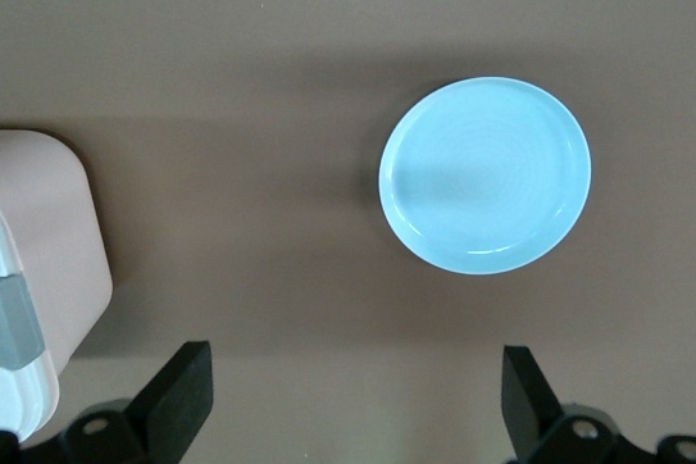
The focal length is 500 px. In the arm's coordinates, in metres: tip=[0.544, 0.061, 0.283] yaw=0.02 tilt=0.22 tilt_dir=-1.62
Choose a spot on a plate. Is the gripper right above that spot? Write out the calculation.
Plate: at (486, 162)
Going straight down, the gripper lands at: (383, 137)
Gap right in the picture: about 0.092 m
Gap up in the picture: about -0.022 m
Picture right, in the arm's axes = (cos(yaw), sin(yaw)) = (cos(0.02), sin(0.02)) = (1.000, 0.020)
Picture up, in the arm's axes = (-sin(yaw), cos(yaw)) = (-0.020, 1.000)
Move = gap right * picture right + gap up * picture up = 0.092 * (1.000, 0.020) + (-0.022) * (-0.020, 1.000) = (0.092, -0.020) m
Target = tip + move = (0.544, 0.061) + (0.092, -0.020) = (0.636, 0.041) m
Distance to move = sqrt(0.092^2 + (-0.020)^2) = 0.094 m
Lined up (within 0.02 m)? 0.094 >= 0.02, so no
